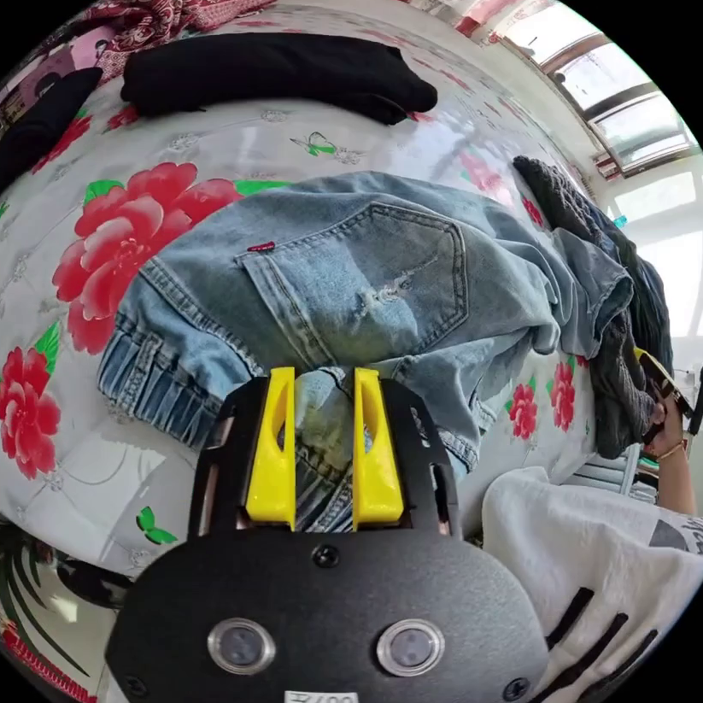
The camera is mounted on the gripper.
Which is closest to the camera between pixel (465, 499) and pixel (338, 572)? Pixel (338, 572).
How much farther off is pixel (403, 161) than pixel (136, 258)? (Unit: centimeters) A rough figure will do. About 16cm.
What distance separates pixel (467, 498) from the camera? (Unit: centimeters) A rough figure will do. About 24cm.
I want to know how far pixel (465, 499) is from pixel (338, 572). (Unit: centimeters) A rough figure will do. About 27cm.
Please compute the straight-line distance between pixel (487, 442) and pixel (162, 192). (Unit: centimeters) A rough figure will do. About 46cm.
